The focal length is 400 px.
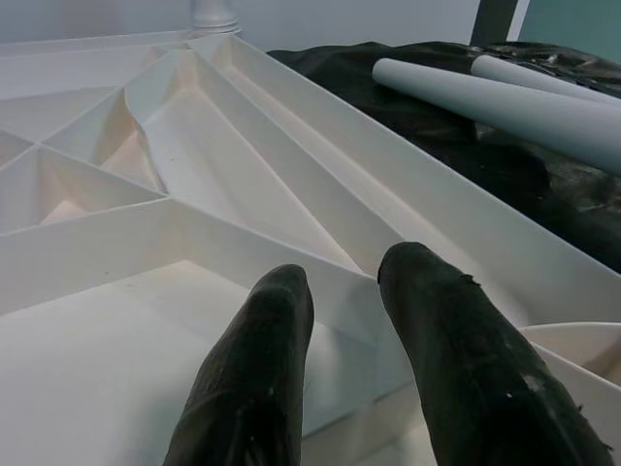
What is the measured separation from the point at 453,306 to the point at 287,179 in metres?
0.16

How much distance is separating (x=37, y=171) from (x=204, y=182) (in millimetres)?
82

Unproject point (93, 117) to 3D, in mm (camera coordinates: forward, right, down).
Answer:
(226, -131, -69)

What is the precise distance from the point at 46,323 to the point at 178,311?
48mm

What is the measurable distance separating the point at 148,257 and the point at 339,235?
0.08 metres

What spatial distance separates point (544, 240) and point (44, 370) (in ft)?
0.58

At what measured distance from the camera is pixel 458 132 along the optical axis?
0.26 meters

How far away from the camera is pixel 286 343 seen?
0.07 meters

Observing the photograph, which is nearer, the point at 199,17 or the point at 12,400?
the point at 12,400

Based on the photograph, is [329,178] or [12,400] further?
[329,178]

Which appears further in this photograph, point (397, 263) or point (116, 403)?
point (116, 403)

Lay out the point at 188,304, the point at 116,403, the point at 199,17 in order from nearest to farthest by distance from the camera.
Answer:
the point at 116,403 < the point at 188,304 < the point at 199,17

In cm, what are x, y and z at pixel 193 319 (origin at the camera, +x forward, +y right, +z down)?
(14.8, -4.7, 3.2)

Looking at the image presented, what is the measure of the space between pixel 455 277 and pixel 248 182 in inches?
6.68

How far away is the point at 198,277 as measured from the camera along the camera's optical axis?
0.17 metres

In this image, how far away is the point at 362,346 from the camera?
0.432 feet

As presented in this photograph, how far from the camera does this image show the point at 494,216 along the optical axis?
153 millimetres

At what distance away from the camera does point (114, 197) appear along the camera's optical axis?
179mm

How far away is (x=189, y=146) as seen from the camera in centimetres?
26.2

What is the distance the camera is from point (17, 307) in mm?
148

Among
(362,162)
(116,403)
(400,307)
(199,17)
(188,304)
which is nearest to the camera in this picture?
(400,307)

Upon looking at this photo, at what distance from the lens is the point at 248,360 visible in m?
0.06

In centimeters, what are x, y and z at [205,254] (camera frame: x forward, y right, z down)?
(16.3, -4.7, 0.8)
